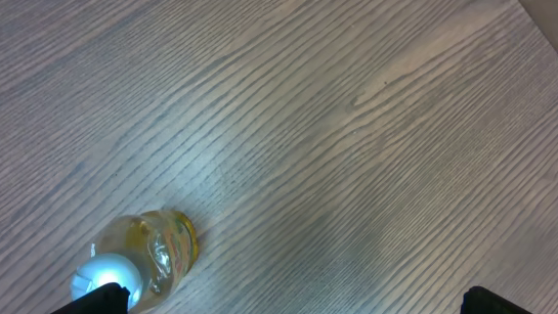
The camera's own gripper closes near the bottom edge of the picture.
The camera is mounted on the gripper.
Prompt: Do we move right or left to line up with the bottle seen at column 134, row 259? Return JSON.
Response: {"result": "left"}

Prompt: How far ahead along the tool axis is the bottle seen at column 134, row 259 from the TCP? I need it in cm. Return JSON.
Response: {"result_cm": 6.9}

